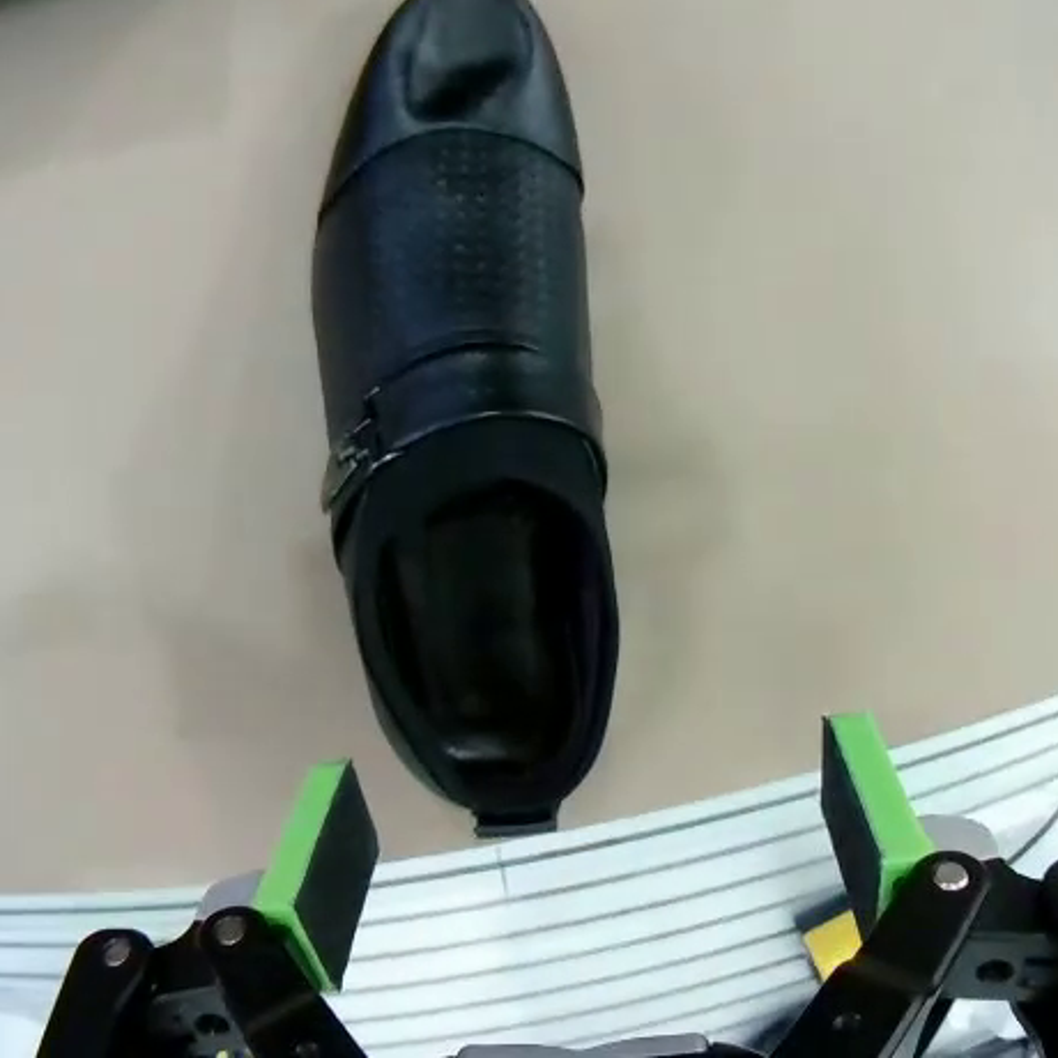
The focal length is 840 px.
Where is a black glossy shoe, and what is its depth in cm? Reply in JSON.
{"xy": [465, 481], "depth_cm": 20.7}
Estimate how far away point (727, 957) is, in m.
0.546
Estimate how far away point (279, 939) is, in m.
0.104
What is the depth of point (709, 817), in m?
0.513
